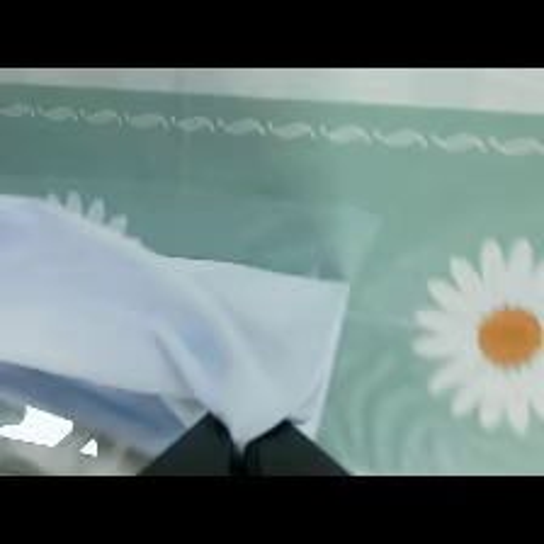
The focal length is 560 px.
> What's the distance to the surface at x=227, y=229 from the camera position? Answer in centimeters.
41.7
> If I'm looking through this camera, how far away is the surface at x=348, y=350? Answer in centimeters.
41.2
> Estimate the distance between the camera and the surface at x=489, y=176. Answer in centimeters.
36.7
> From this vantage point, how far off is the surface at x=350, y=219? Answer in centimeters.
39.4
